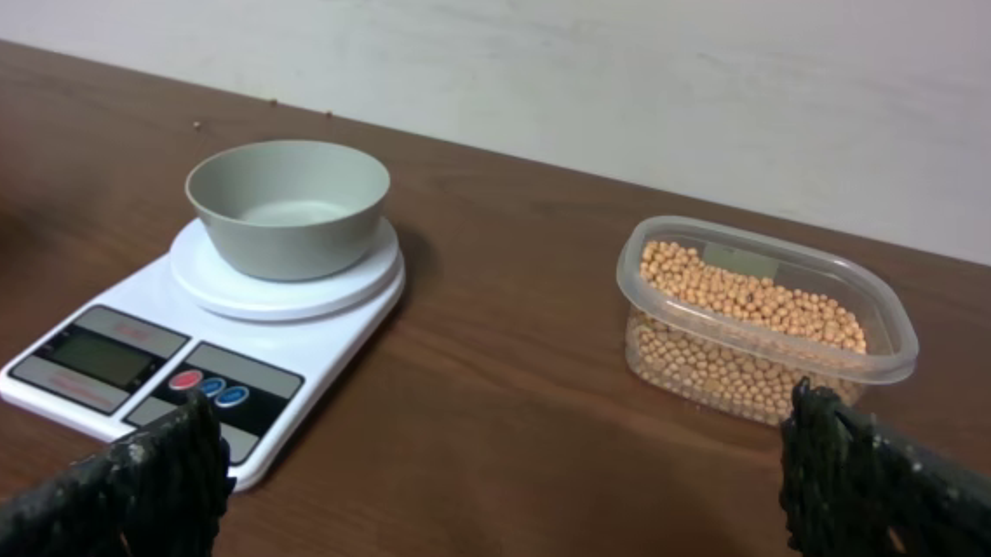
> Which side edge of the image, right or left, would the white scale at (195,326) reach first if pushed sideways along the shortest route out?
(1) right (2) left
(2) left
> Suppose the planner flips the frame vertically. Which side, left or right, holds the white scale at (195,326)?
(1) right (2) left
(2) left
